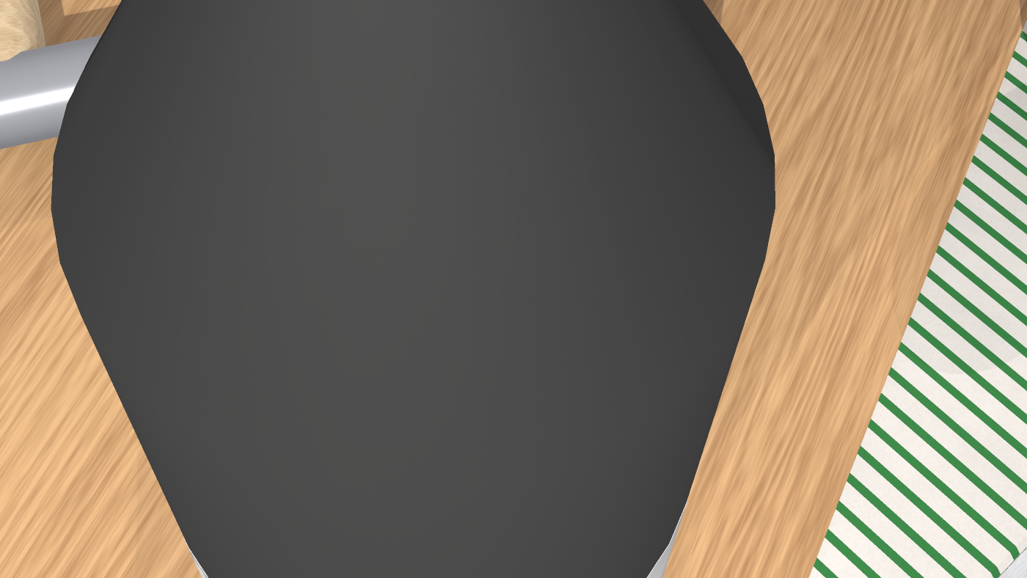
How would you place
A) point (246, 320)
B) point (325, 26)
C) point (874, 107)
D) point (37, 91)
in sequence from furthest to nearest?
point (874, 107) → point (37, 91) → point (246, 320) → point (325, 26)

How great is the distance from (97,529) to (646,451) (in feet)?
0.86

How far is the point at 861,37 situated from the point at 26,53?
257 mm

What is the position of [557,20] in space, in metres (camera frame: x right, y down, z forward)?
(0.004, -0.025, 0.145)

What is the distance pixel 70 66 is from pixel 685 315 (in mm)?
322

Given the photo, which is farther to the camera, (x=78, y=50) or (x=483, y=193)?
(x=78, y=50)

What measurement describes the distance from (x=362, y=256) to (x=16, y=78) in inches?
12.87

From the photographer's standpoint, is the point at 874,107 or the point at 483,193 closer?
the point at 483,193

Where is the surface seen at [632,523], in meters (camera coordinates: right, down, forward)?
(0.016, 0.031, 0.206)

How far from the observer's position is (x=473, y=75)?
0.470ft

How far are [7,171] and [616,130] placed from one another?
34.8 centimetres

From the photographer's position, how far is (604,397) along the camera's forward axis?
16.9 centimetres

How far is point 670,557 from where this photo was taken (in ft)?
1.34

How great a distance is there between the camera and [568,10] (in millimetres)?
146

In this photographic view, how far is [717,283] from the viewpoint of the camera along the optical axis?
6.90 inches

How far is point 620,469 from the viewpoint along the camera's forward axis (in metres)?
0.18

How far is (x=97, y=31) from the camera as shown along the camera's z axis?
1.607 ft

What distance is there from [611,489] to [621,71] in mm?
57

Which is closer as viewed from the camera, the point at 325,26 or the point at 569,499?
the point at 325,26

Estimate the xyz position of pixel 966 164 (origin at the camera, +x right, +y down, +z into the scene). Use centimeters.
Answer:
(13.8, -3.8, 47.3)

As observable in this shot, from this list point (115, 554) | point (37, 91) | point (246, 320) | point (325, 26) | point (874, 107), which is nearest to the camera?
point (325, 26)

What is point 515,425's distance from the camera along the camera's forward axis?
16.6cm

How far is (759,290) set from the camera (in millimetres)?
449
